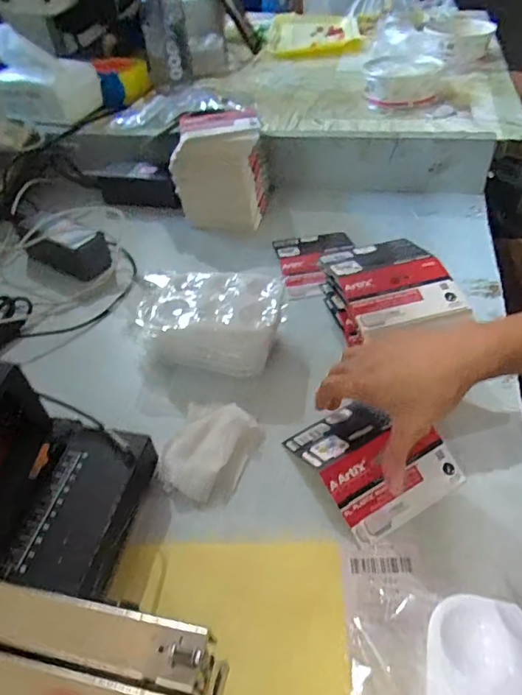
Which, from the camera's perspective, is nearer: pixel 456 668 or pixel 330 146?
pixel 456 668

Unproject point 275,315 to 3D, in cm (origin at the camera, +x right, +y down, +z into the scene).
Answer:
(1.4, -3.0, 46.6)

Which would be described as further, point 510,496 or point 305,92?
point 305,92

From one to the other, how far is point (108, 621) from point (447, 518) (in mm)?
260

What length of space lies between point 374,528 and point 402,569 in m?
0.034

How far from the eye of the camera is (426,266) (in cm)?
46.9

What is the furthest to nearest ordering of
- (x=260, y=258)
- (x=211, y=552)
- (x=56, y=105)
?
(x=56, y=105) → (x=260, y=258) → (x=211, y=552)

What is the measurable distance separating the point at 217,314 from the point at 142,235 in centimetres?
27.8

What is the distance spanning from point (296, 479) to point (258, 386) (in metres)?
0.103

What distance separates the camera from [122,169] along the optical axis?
0.754 m

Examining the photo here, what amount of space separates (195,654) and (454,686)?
12.1 centimetres

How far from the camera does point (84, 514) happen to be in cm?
36.5

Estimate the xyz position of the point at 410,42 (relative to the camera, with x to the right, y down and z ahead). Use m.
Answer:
(0.269, -0.551, 0.887)

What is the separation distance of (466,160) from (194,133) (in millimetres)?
378

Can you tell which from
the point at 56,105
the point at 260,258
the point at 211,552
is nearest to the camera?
the point at 211,552

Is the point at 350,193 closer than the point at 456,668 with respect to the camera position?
No

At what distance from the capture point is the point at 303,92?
869mm

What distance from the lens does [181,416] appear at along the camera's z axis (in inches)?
18.50

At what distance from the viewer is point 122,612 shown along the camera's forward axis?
245mm

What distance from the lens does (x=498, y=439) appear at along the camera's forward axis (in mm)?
428

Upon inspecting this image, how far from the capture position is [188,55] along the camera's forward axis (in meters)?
0.938

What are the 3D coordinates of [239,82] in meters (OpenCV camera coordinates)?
(-0.042, -0.526, 0.973)

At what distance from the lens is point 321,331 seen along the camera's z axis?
0.549m
